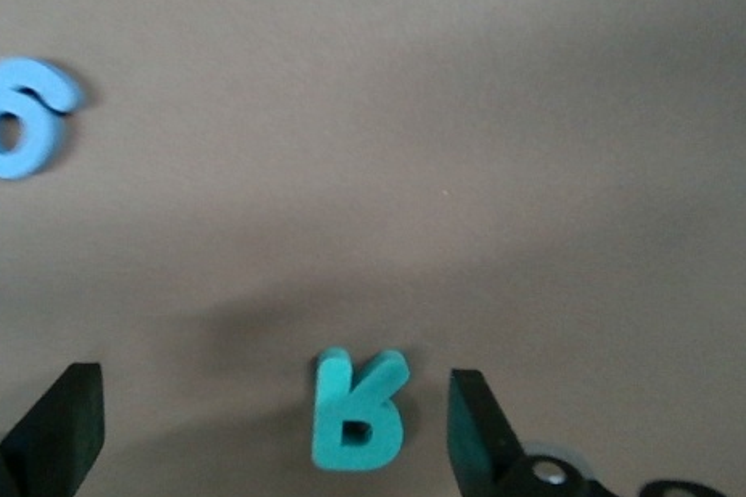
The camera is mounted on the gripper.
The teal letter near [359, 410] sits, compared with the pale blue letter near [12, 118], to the right in the photo.
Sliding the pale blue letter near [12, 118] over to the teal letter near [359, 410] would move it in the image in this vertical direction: down.
